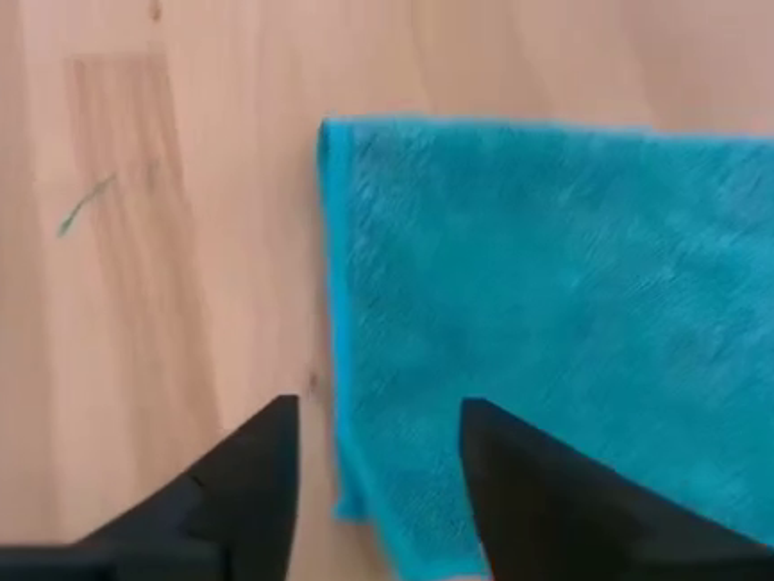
Q1. What forward advance puts the fingertips level with the fluffy blue towel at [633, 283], in mm?
A1. 96

Q2. Relative to my fingertips, how far to the side is the fluffy blue towel, in mm? Use signs: + is right.
A2. 91

